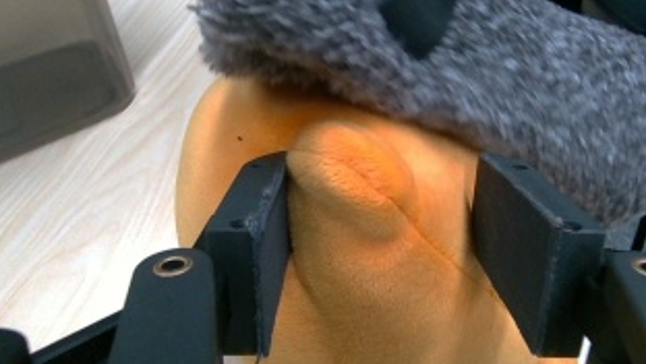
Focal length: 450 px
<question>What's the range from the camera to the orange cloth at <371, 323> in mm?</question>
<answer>around 90 millimeters</answer>
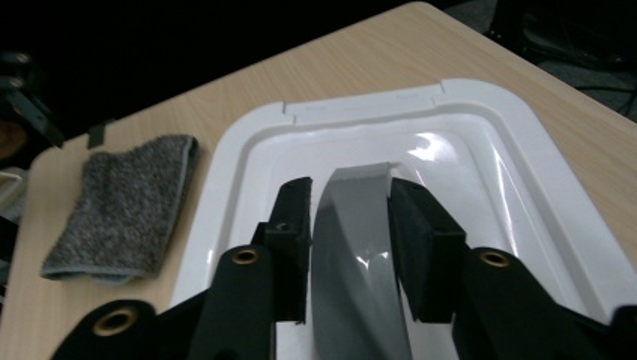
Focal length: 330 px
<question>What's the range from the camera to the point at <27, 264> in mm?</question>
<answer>around 326 millimeters</answer>
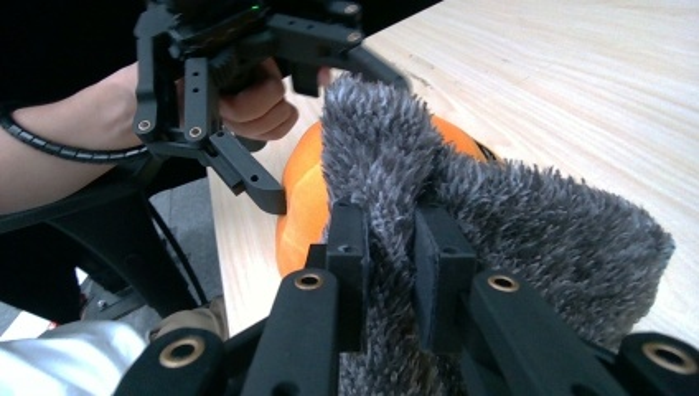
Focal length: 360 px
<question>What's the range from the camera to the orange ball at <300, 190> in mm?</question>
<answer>around 116 millimeters</answer>
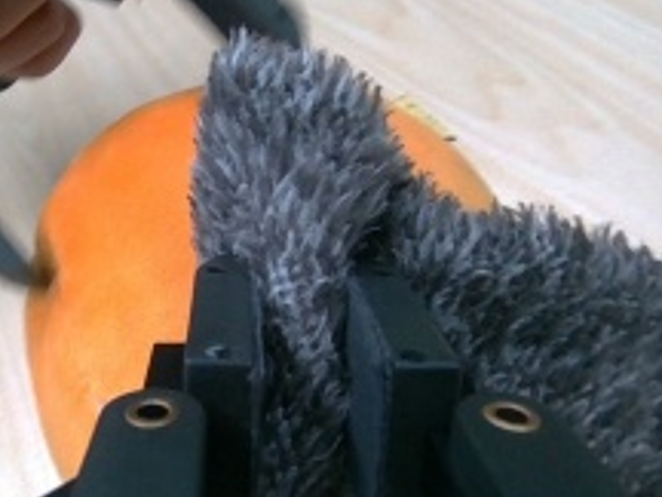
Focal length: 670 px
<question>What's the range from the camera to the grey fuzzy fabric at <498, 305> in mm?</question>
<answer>around 99 millimeters</answer>
